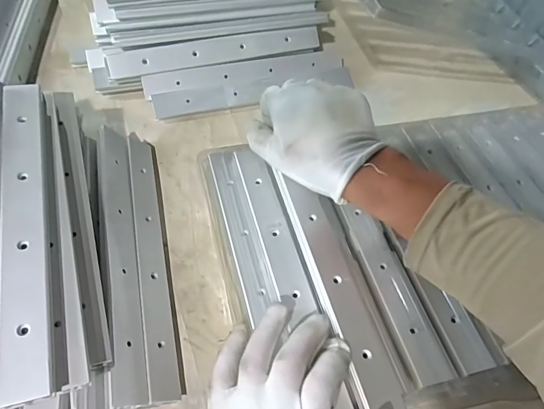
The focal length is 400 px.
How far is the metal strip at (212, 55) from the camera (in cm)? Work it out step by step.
Opposite edges: (107, 67), (318, 35)
True span ~ 26.2 cm
Span in the image = sqrt((318 - 107)**2 + (67 - 35)**2) = 213 px
Distance from the camera = focal length * true span / span in the image = 400 * 26.2 / 213 = 49.2 cm
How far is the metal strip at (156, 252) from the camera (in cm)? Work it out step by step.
Opposite edges: (135, 136), (168, 402)
True span ~ 24.7 cm
Span in the image = sqrt((168 - 135)**2 + (402 - 136)**2) = 268 px
Distance from the camera = focal length * true span / span in the image = 400 * 24.7 / 268 = 36.9 cm
